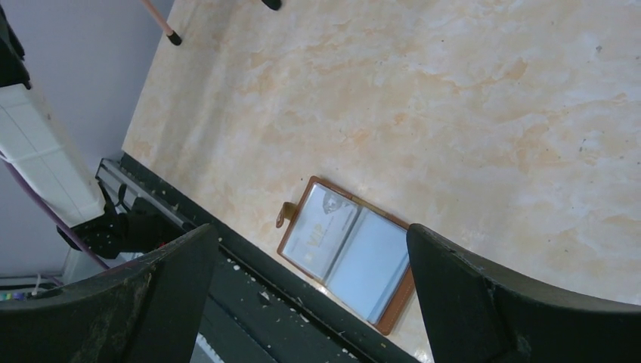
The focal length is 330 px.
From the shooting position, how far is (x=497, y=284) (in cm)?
7.9

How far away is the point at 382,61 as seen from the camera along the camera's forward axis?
0.370m

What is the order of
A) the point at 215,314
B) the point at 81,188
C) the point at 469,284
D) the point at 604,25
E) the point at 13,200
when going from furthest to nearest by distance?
the point at 13,200, the point at 215,314, the point at 81,188, the point at 604,25, the point at 469,284

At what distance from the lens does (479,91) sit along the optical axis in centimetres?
30.6

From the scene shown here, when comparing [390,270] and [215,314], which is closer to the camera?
[390,270]

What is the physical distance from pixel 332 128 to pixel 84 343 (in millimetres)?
349

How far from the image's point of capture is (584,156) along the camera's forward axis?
0.253 metres

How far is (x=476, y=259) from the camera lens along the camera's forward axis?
0.100 metres

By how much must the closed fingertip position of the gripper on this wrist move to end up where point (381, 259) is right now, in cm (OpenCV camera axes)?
(6.3, 5.4, 17.2)

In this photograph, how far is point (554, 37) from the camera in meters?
0.279

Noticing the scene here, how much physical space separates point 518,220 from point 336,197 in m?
0.173

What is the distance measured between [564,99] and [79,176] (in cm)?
50.7

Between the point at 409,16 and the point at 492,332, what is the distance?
1.199 ft

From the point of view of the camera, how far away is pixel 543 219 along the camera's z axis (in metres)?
0.261

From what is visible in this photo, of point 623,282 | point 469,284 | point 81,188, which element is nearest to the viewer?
point 469,284

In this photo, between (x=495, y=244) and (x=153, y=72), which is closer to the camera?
(x=495, y=244)

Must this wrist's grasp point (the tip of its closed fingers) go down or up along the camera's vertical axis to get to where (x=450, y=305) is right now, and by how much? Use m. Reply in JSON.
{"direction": "down", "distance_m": 0.017}

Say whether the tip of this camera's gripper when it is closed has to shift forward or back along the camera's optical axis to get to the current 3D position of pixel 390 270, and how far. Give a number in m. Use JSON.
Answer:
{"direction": "forward", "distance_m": 0.165}

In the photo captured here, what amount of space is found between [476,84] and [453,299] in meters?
0.269

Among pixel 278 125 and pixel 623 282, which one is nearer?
pixel 623 282

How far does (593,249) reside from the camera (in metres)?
0.241

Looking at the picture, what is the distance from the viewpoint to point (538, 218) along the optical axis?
263 millimetres

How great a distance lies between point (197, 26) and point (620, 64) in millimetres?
617

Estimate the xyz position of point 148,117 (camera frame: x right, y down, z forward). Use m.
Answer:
(-0.344, -0.132, 0.648)

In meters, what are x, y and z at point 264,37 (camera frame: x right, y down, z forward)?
(-0.086, -0.221, 0.493)

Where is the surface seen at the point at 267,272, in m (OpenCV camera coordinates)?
(-0.067, 0.113, 0.415)

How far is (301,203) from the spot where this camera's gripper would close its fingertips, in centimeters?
23.0
